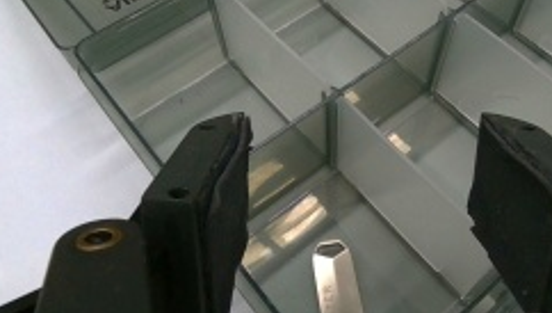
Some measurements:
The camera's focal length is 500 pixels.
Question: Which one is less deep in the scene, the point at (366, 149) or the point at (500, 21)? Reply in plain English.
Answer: Of the point at (366, 149) and the point at (500, 21), the camera is closer to the point at (366, 149).

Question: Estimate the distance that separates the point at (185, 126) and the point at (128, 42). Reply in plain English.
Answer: As the crow flies, the point at (185, 126) to the point at (128, 42) is 0.035 meters.

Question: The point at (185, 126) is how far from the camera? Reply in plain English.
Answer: The point at (185, 126) sits 0.185 meters from the camera.

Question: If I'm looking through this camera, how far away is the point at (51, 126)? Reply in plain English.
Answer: The point at (51, 126) has a depth from the camera of 0.192 meters.

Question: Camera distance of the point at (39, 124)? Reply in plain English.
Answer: The camera sees the point at (39, 124) at a depth of 0.193 meters.

